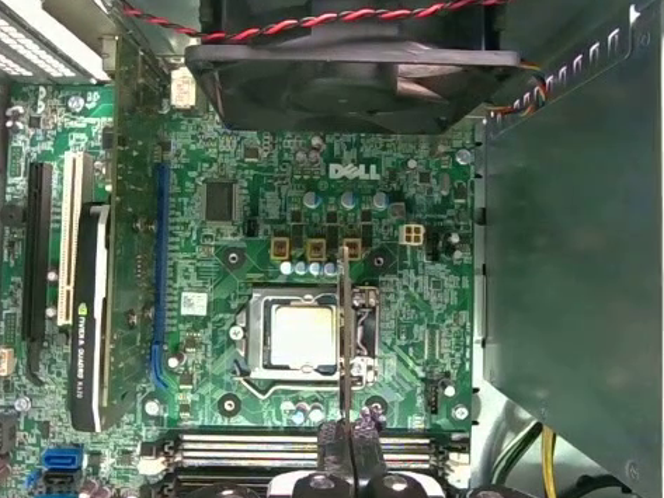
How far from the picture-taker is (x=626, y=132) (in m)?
0.169

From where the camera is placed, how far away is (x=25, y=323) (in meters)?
0.272

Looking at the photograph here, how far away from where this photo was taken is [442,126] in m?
0.228

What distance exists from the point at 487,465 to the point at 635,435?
150mm

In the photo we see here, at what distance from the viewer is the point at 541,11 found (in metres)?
0.182

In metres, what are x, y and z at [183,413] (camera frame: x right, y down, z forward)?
(-0.076, 0.084, 0.285)

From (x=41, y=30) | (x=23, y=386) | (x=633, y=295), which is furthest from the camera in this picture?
(x=23, y=386)

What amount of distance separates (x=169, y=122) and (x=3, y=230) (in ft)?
0.342

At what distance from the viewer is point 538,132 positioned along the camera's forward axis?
235 millimetres

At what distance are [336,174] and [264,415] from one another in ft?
0.427

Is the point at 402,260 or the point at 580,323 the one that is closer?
the point at 580,323

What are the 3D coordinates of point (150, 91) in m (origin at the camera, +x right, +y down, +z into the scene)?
(-0.084, -0.073, 0.252)

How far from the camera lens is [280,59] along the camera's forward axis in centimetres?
14.6

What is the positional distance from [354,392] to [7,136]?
22.5cm

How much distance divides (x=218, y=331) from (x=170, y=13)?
170 mm

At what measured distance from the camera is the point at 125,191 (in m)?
0.225

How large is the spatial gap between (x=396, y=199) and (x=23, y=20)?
0.611ft

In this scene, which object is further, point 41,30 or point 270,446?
point 270,446

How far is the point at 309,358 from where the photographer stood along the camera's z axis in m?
0.284

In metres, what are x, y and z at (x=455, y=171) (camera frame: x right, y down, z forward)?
(0.065, -0.041, 0.294)

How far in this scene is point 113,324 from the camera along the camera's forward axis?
21.7 centimetres

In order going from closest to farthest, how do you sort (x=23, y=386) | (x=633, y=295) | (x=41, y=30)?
(x=633, y=295), (x=41, y=30), (x=23, y=386)

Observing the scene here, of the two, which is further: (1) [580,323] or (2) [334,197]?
(2) [334,197]
